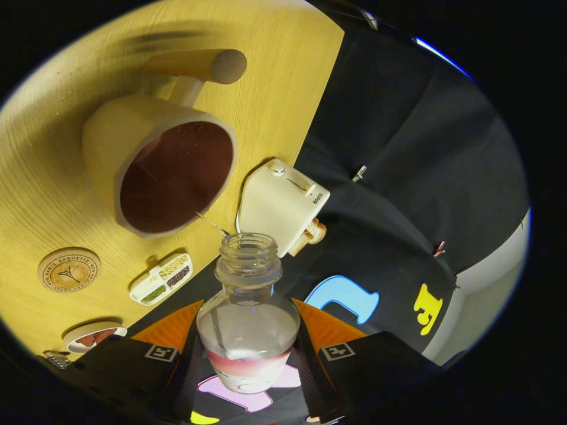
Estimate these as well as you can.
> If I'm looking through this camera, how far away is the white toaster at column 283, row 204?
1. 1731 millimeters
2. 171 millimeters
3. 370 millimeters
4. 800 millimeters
3
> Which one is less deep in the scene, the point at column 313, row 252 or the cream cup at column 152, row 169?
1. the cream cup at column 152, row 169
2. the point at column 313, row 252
1
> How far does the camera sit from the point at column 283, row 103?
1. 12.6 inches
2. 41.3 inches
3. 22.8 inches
1
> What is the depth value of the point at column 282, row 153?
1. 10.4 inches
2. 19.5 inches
2
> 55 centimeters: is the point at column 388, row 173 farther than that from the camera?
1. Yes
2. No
1
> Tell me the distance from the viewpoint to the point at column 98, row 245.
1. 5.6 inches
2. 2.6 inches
1
